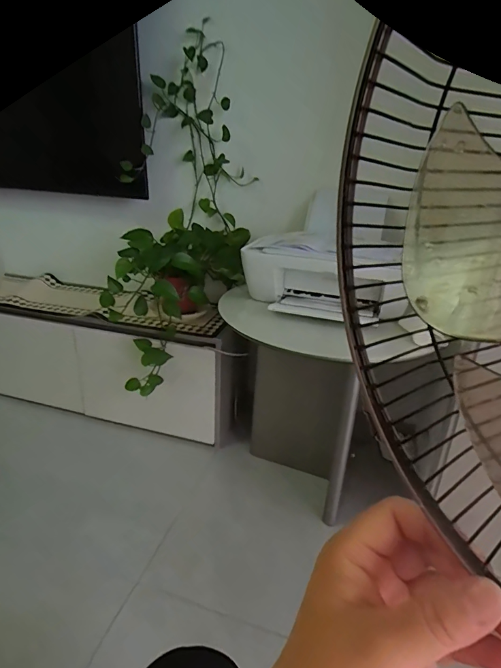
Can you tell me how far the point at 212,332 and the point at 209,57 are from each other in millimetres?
779

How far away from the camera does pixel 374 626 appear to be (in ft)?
0.538

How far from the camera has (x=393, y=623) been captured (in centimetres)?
16.2

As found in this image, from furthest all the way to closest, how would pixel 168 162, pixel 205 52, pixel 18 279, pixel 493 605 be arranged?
pixel 18 279, pixel 168 162, pixel 205 52, pixel 493 605

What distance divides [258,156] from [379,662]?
4.168 feet

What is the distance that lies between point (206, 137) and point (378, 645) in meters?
1.303

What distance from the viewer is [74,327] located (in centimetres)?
126.8

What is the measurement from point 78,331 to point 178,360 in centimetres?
34.8

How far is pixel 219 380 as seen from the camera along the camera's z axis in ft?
4.187

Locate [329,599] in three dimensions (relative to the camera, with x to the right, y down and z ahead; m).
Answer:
(0.034, 0.116, 0.180)

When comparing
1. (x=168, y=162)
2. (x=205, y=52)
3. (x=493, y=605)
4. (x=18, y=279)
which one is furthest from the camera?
(x=18, y=279)

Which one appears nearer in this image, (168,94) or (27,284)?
(168,94)

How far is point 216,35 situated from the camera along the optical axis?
114.0 centimetres

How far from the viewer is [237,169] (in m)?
1.247

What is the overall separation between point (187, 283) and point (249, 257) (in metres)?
0.253

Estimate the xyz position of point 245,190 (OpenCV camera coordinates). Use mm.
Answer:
(-16, -452, 1303)

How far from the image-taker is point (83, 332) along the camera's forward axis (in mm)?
1312

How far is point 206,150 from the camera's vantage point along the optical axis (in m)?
1.249

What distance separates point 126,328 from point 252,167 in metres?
0.628

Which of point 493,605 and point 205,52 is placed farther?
point 205,52

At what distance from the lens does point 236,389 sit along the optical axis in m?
1.403

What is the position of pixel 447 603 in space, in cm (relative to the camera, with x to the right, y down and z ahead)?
(7.7, 10.6, 16.2)

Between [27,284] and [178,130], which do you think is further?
[27,284]
